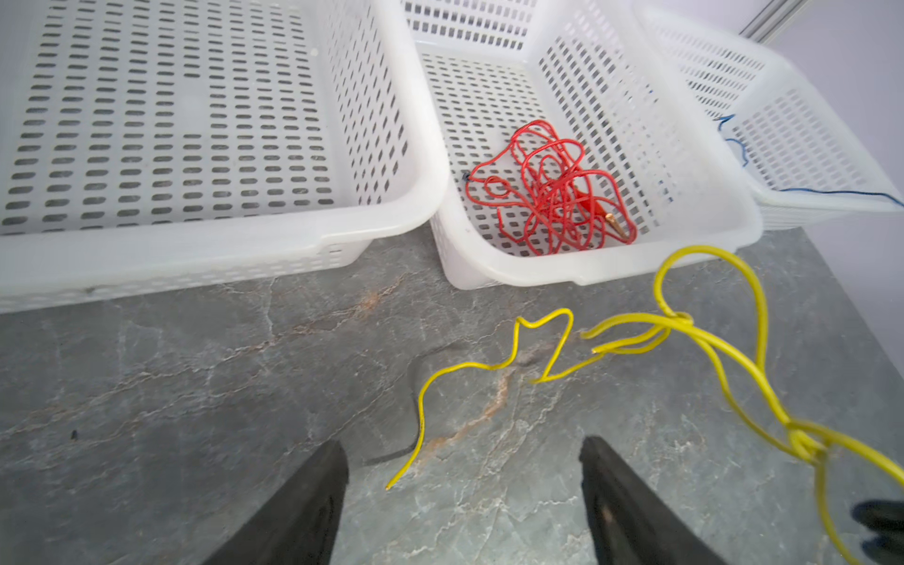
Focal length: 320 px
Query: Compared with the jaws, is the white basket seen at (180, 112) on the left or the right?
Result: Left
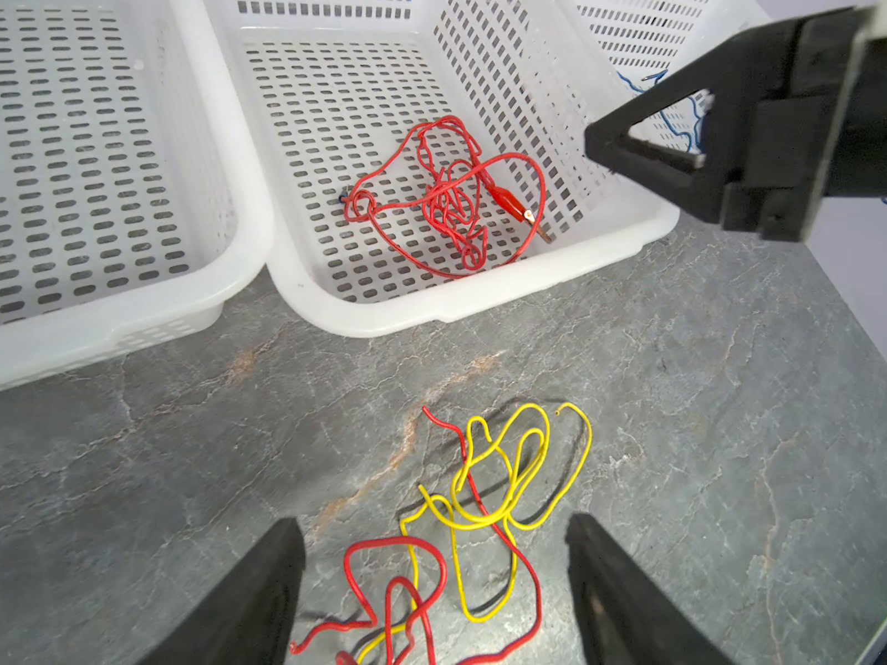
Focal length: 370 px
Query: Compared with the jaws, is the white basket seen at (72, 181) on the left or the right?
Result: Left
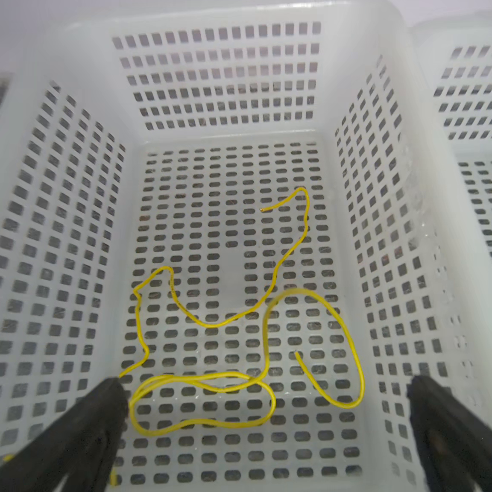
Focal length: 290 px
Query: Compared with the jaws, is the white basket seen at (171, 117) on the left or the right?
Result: Left
